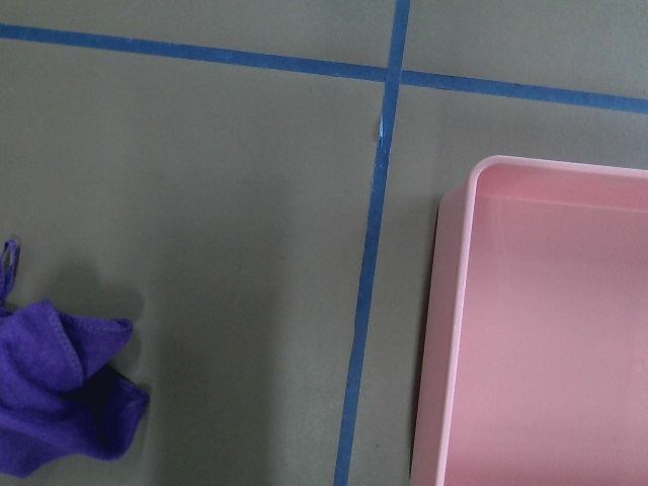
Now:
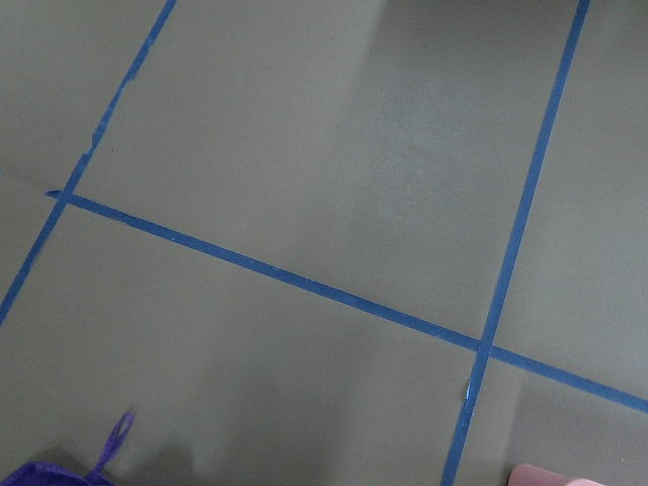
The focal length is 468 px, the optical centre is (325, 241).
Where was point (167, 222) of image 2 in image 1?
out of view
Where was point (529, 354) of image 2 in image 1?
[445, 71]
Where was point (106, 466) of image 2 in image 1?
[7, 298]
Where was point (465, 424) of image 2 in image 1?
[383, 165]
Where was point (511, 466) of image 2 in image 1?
[440, 196]
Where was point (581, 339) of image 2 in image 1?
[504, 39]
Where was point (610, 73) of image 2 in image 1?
out of view
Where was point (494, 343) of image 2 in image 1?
[403, 67]
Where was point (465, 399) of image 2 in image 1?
[379, 138]
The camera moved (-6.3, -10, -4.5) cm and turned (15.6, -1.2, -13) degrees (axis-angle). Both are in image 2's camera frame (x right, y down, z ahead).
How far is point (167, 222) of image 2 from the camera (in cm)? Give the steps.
Match in image 1: out of view, so can't triangulate
Depth: about 42.5 cm
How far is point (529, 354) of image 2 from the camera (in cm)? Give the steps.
Match in image 1: (445, 71)
Lens distortion: small
Corrected for the turn = (445, 71) rotated by (-15.6, 1.2, 13) degrees = (469, 234)
Parallax in y = 234 - 354 = -120 px
Pixels from centre = 234 - 241 = -7 px
Depth = (focal length * move down - pixels from centre * move ahead) / parallax = (468 * (-10) - (-7) * (-4.5)) / (-120) = (-4680 - 31.5) / (-120) = -4711.5 / (-120) = 39.3 cm
